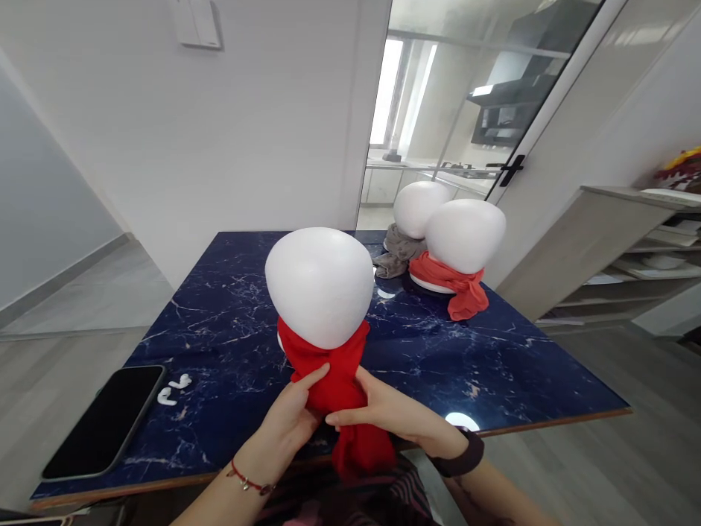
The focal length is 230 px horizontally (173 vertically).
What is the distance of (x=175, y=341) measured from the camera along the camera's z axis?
1.379 feet

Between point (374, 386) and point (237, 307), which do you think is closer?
point (374, 386)

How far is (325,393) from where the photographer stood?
0.302 metres

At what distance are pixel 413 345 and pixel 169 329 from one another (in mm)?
487

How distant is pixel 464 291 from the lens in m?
0.577

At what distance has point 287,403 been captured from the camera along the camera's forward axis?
0.266m

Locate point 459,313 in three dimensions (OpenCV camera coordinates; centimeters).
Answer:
(24.9, 15.4, 54.2)

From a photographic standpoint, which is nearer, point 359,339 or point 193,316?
point 359,339

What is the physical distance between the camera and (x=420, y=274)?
614 millimetres

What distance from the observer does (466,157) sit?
2.508 m

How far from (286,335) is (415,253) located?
19.47 inches

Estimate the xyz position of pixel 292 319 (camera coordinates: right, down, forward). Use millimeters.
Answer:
(-77, 101, 303)

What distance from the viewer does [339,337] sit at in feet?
1.042

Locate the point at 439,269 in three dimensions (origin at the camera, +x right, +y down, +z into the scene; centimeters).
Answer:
(21.2, 2.0, 57.1)

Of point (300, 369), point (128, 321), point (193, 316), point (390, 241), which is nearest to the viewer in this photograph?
point (300, 369)

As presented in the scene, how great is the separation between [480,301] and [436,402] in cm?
27.0

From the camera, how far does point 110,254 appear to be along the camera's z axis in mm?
1803

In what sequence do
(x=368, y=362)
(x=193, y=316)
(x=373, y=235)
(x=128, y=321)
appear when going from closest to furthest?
1. (x=368, y=362)
2. (x=193, y=316)
3. (x=373, y=235)
4. (x=128, y=321)

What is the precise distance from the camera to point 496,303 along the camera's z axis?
58.7 cm

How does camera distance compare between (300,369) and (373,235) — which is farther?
(373,235)

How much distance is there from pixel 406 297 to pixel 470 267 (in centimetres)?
17.0

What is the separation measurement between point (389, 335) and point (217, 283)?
17.80 inches

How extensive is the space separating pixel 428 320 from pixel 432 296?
10.6 centimetres
